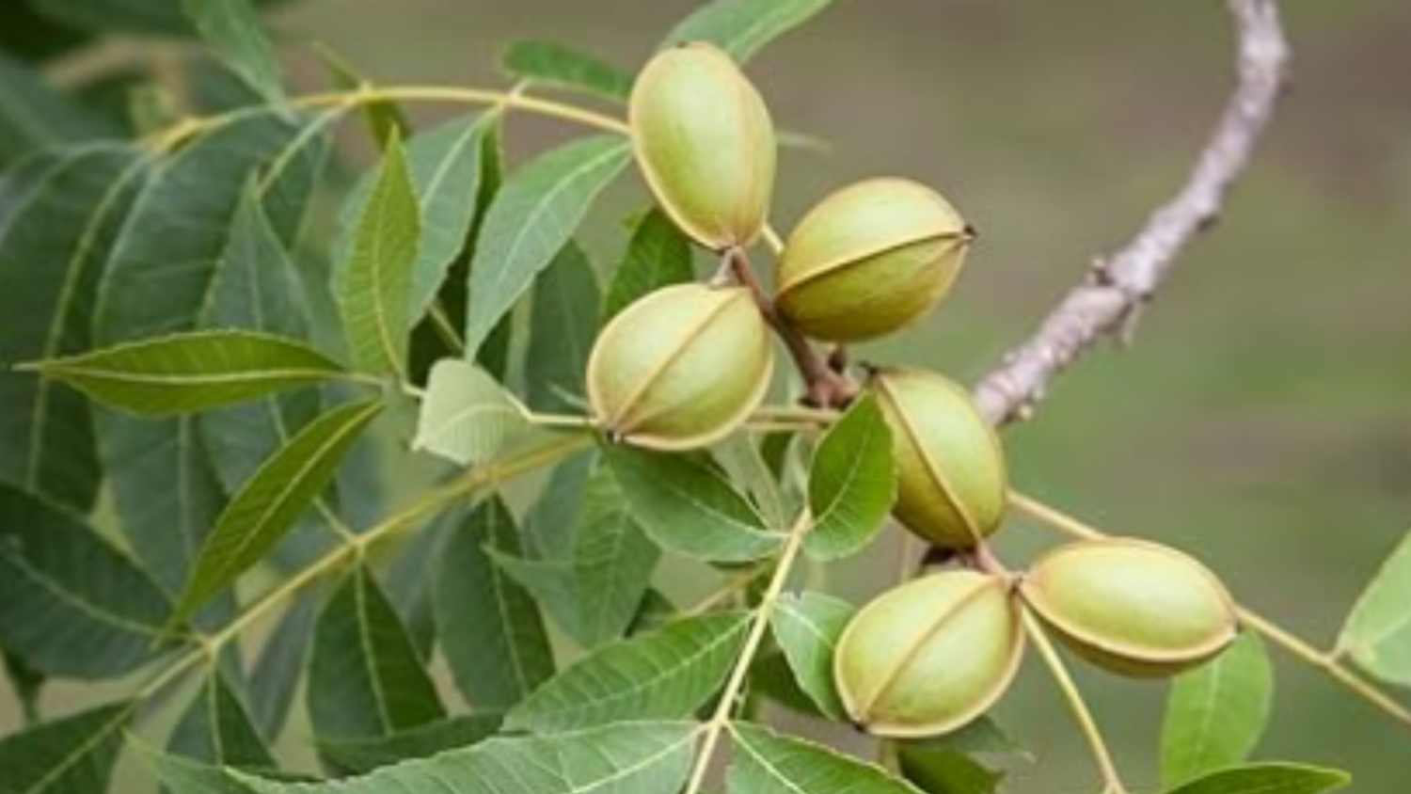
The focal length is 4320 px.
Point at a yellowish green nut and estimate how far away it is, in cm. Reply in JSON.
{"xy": [1131, 605], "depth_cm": 77.3}
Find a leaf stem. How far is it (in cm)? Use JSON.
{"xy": [398, 93], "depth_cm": 92.1}
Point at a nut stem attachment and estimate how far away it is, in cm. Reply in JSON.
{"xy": [793, 341], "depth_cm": 81.1}
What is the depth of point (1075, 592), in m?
0.773
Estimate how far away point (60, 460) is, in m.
0.956
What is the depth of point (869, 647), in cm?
75.6
